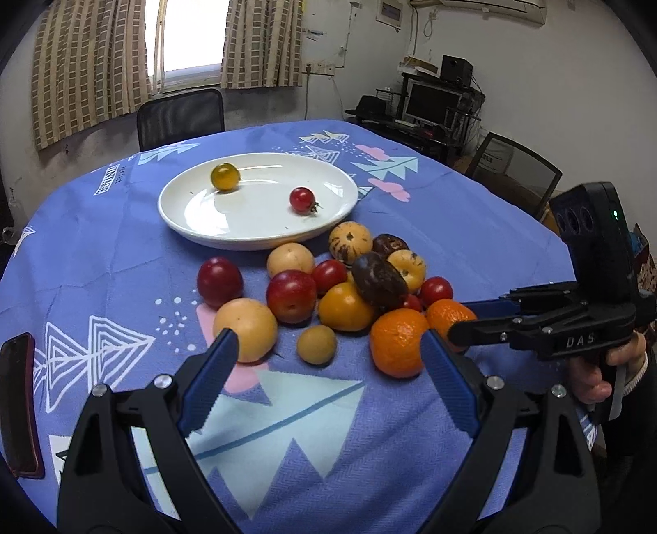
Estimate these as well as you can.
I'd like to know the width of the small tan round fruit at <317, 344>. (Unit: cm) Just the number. 2.7
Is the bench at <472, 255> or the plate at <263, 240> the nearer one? plate
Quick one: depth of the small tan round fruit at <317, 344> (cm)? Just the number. 15.7
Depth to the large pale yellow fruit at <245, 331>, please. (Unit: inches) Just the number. 6.0
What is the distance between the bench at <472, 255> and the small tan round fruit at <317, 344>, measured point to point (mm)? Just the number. 234
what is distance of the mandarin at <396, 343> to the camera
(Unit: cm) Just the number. 14.3
